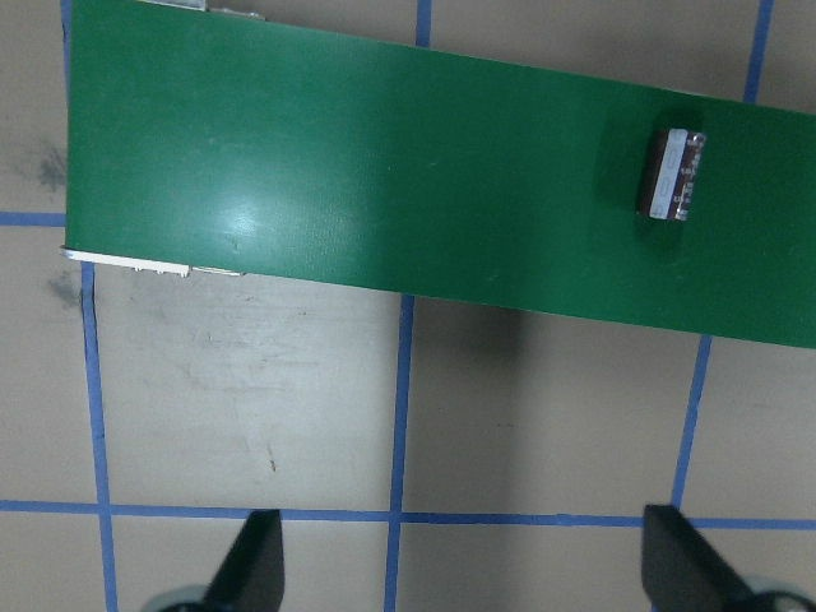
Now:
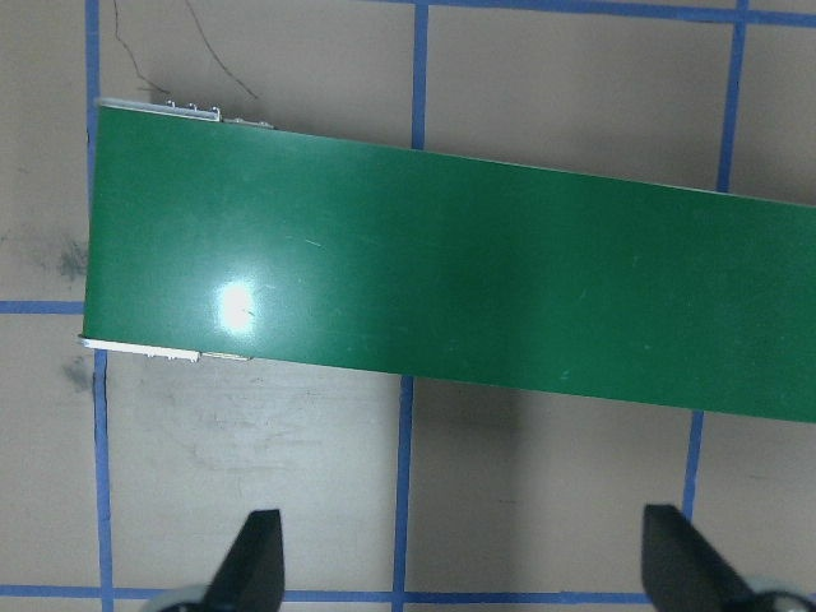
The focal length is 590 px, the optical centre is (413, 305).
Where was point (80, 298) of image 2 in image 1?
[63, 209]
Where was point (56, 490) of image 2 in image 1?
[48, 408]
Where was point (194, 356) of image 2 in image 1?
[184, 270]
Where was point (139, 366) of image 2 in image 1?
[128, 281]
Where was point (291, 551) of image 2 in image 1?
[289, 471]
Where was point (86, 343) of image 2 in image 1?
[69, 255]
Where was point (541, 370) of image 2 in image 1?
[548, 290]
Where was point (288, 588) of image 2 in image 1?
[286, 506]
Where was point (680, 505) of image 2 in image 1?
[680, 431]
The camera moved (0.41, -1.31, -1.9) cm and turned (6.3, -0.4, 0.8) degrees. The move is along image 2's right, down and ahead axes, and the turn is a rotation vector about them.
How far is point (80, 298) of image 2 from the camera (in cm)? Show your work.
In image 1: (63, 209)
Lens distortion: small
Without the rotation = (63, 209) rotated by (-6.3, 0.4, -0.8) degrees = (72, 280)
Parallax in y = 280 - 298 = -18 px
Pixels from centre = 280 - 305 = -25 px
Depth = (focal length * move down - pixels from centre * move ahead) / parallax = (590 * (-1.31) - (-25) * (-1.9)) / (-18) = (-772.9 - 47.5) / (-18) = -820.4 / (-18) = 45.6 cm
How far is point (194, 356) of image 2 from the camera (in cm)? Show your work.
In image 1: (184, 270)
Lens distortion: small
Without the rotation = (184, 270) rotated by (-6.3, 0.4, -0.8) degrees = (189, 338)
Parallax in y = 338 - 356 = -18 px
Pixels from centre = 338 - 305 = 33 px
Depth = (focal length * move down - pixels from centre * move ahead) / parallax = (590 * (-1.31) - 33 * (-1.9)) / (-18) = (-772.9 - (-62.7)) / (-18) = -710.2 / (-18) = 39.5 cm
